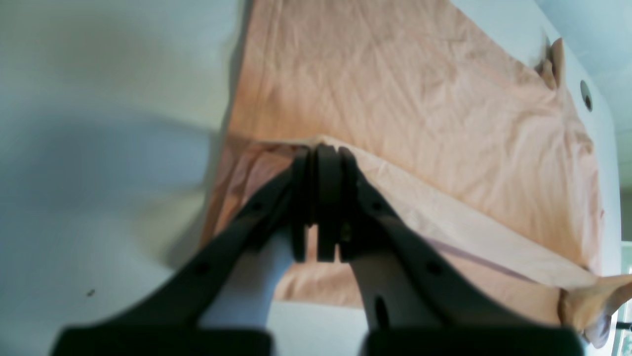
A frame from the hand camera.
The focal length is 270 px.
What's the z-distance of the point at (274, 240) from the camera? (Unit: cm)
8.6 cm.

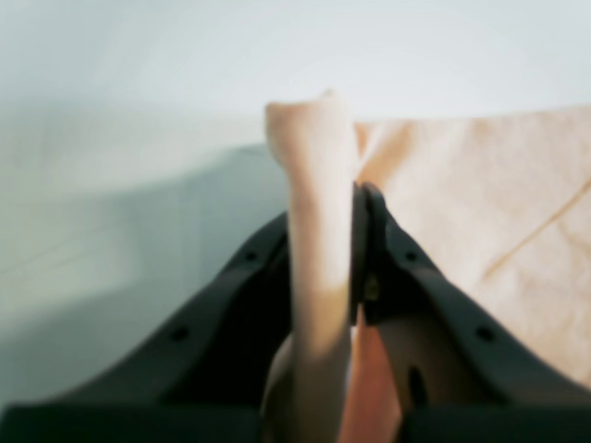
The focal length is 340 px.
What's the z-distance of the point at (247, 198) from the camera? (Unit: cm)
12.7 cm.

